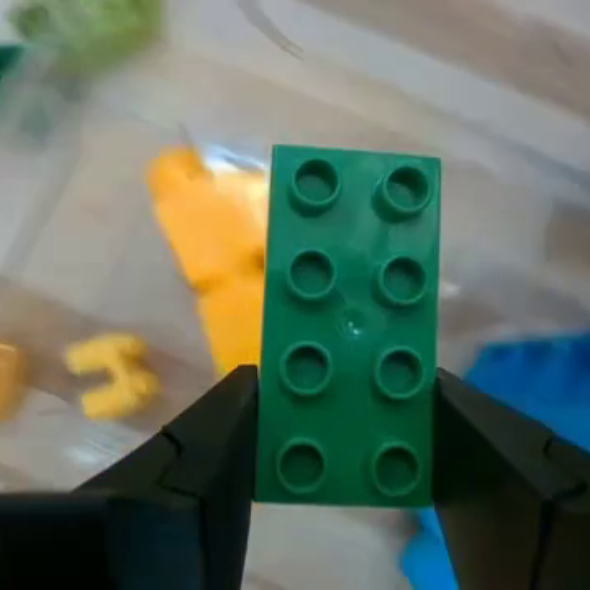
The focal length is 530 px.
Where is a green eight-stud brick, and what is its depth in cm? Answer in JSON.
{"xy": [351, 325], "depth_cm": 9.6}
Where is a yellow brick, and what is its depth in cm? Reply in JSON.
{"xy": [212, 246], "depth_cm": 21.1}
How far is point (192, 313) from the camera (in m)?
0.243
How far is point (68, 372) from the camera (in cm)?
23.7
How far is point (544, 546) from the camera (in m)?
0.061
